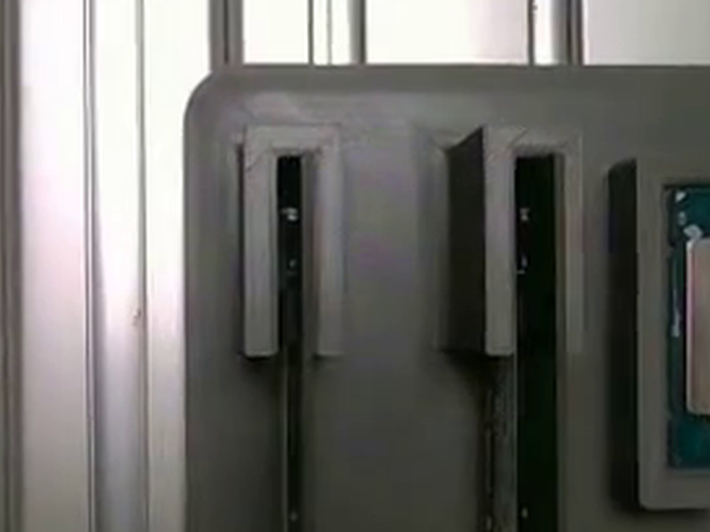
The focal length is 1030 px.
the point at column 486, row 494 camera depth = 177 millimeters
the ram at column 296, row 426 distance to camera = 170 millimeters
camera depth of the point at column 207, row 113 = 175 millimeters
the point at column 19, row 199 z-depth = 177 millimeters
depth reading for the point at column 351, row 100 = 178 millimeters
the point at column 322, row 499 z distance from camera = 174 millimeters
